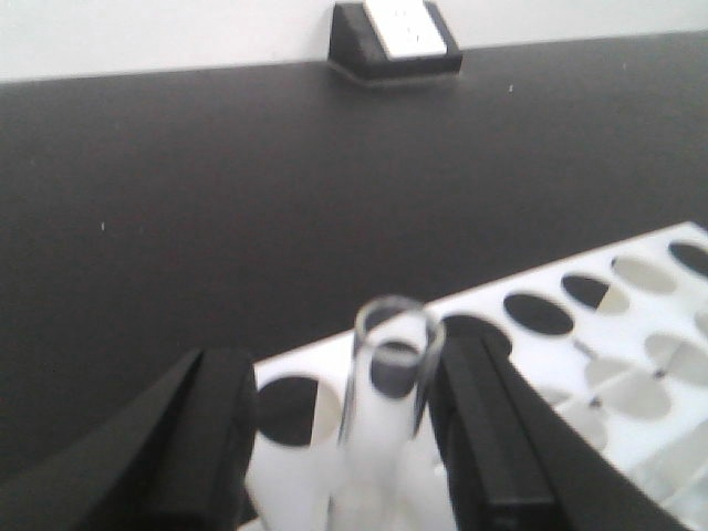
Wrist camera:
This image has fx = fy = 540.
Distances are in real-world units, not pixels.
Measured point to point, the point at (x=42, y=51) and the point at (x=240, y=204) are twelve inches apart.
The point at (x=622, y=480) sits three inches from the camera.
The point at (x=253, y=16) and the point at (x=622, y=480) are twenty-five inches apart.
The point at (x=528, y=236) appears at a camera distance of sixteen inches.
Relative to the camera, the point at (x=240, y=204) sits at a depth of sixteen inches.
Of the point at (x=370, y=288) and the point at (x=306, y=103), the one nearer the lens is the point at (x=370, y=288).
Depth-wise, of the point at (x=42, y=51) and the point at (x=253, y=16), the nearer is the point at (x=42, y=51).
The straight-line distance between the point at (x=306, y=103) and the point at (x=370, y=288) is twelve inches.
